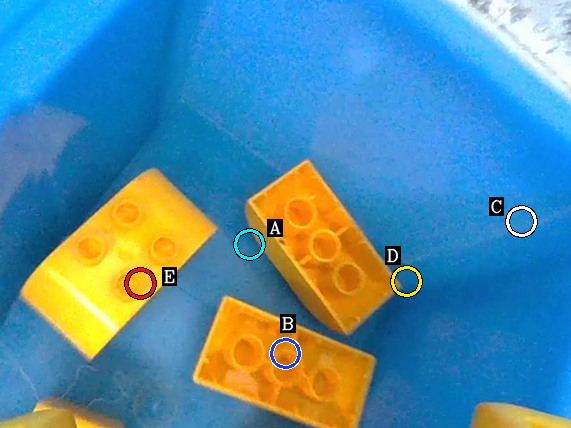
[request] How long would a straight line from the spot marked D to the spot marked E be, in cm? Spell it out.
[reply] Twelve centimetres.
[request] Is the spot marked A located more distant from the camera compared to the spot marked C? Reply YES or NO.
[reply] YES.
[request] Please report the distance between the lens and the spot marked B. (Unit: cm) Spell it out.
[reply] Nineteen centimetres.
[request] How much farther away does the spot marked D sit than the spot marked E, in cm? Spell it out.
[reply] Six centimetres.
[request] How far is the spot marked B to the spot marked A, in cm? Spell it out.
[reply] Five centimetres.
